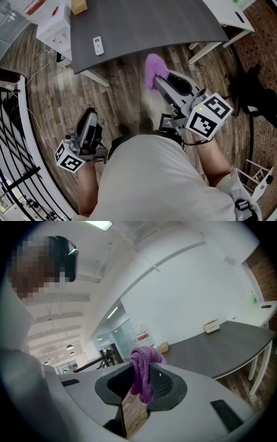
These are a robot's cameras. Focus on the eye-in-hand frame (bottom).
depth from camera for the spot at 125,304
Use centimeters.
144.0 cm
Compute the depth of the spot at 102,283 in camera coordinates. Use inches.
68.2 in
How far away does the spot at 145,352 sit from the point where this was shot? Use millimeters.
105 mm
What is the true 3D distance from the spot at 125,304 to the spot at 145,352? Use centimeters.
151.7 cm
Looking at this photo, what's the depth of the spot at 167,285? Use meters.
0.908 m
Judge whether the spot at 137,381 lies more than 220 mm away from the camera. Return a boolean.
false
